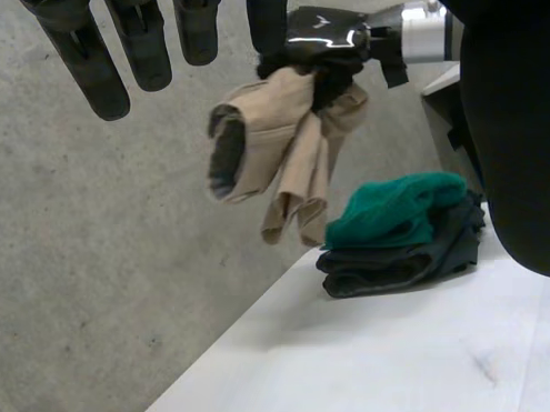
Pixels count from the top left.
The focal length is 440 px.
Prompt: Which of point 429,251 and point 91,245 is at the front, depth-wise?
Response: Point 429,251

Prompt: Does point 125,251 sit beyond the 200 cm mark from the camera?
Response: No

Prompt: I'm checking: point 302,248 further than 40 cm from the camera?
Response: Yes

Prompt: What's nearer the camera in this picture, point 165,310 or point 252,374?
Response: Point 252,374

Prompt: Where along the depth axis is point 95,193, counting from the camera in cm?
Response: About 71.1 cm

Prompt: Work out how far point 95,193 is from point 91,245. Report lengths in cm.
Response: About 8.6 cm

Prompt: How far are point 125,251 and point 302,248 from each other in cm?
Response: About 42.9 cm

